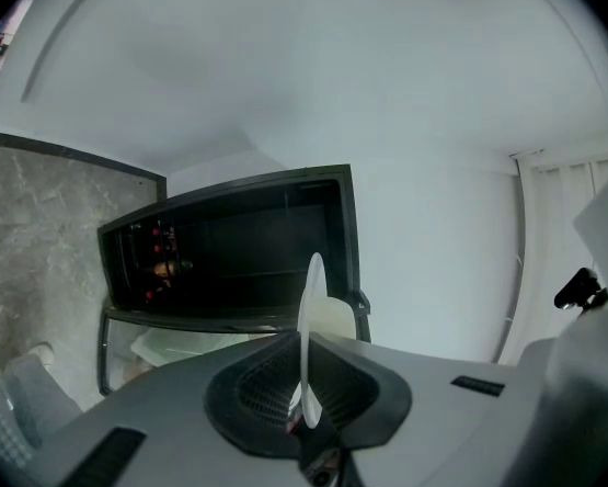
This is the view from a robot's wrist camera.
Q1. Determine the distance from the point at (422, 313) to the point at (271, 225). (Unit: millimeters)
A1. 950 millimetres

Q2. Determine the distance from the point at (241, 251) to the point at (183, 206). (Unit: millimeters)
A2. 332 millimetres

Q3. How far is the point at (422, 313) from where the picture was taken in millimeters?
A3. 782 millimetres

